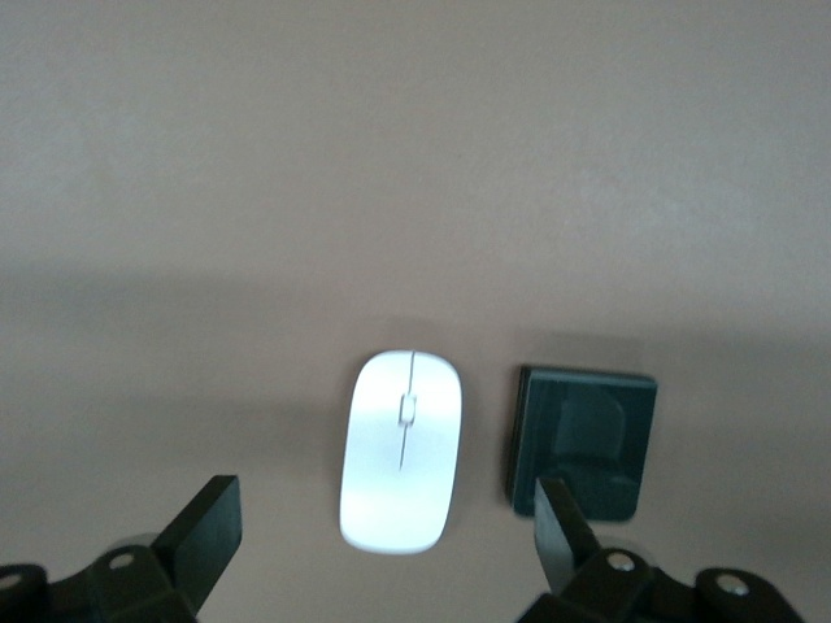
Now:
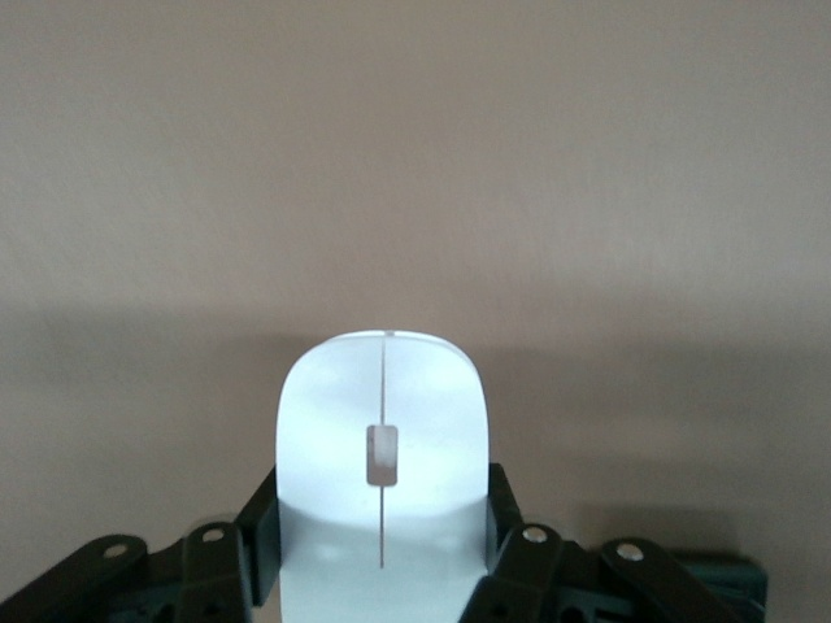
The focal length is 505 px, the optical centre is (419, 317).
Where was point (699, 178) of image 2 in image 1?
[632, 57]
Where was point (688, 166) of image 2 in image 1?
[624, 46]
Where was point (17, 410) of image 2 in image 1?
[65, 219]
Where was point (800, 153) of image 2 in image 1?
[719, 41]
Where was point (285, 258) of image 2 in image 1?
[284, 105]
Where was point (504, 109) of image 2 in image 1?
out of view
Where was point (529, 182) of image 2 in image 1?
[489, 51]
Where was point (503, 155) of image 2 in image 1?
[468, 26]
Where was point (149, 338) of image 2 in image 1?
[172, 165]
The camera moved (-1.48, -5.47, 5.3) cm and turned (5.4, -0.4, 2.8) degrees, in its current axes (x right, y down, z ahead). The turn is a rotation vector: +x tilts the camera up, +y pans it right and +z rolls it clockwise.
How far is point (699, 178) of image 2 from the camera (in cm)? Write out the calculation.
Same point in image 1: (632, 57)
Lens distortion: small
With the camera's turn undone = (632, 57) rotated by (-5.4, 0.4, -2.8) degrees = (616, 104)
Parallax in x = 616 - 699 = -83 px
Pixels from centre = 616 - 419 = 197 px
Depth = (focal length * move right - pixels from centre * move ahead) / parallax = (505 * (-1.48) - 197 * 5.3) / (-83) = (-747.4 - 1044.1) / (-83) = -1791.5 / (-83) = 21.6 cm
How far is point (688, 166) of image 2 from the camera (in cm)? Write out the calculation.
Same point in image 1: (624, 46)
Lens distortion: small
With the camera's turn undone = (624, 46) rotated by (-5.4, 0.4, -2.8) degrees = (607, 95)
Parallax in x = 607 - 688 = -81 px
Pixels from centre = 607 - 419 = 188 px
Depth = (focal length * move right - pixels from centre * move ahead) / parallax = (505 * (-1.48) - 188 * 5.3) / (-81) = (-747.4 - 996.4) / (-81) = -1743.8 / (-81) = 21.5 cm
